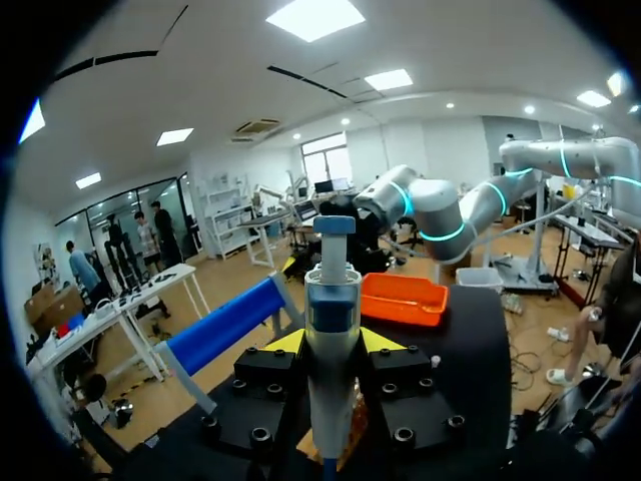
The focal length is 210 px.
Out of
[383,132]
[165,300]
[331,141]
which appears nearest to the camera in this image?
[165,300]

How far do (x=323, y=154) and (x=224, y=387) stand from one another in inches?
249.42

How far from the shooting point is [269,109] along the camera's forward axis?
286.3 centimetres

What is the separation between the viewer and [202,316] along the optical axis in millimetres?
2164

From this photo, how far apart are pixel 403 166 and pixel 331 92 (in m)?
3.146

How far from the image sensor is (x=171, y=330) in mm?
1897

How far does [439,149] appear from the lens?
13.806 ft

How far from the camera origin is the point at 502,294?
1.514 m

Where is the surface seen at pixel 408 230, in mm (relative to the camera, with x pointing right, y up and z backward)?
(1380, 356, -3630)

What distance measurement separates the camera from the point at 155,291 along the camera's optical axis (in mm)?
1220

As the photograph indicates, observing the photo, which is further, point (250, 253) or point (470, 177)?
point (470, 177)

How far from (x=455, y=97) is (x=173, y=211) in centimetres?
690.0

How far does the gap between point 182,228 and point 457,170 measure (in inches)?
283.44

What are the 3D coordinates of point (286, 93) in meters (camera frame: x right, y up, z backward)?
(-0.632, 2.257, -2.396)

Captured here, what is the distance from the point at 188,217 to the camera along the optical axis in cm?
485.5

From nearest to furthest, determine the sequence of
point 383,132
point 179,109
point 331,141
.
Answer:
point 179,109, point 383,132, point 331,141

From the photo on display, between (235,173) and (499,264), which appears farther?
(235,173)

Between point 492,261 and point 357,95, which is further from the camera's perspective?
point 357,95

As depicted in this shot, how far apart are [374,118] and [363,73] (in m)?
2.281

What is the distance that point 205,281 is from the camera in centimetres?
320.5

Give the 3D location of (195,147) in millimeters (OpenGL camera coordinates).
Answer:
(-2917, 2227, -3514)

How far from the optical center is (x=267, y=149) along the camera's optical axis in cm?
538.7

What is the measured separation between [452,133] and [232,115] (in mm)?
4656
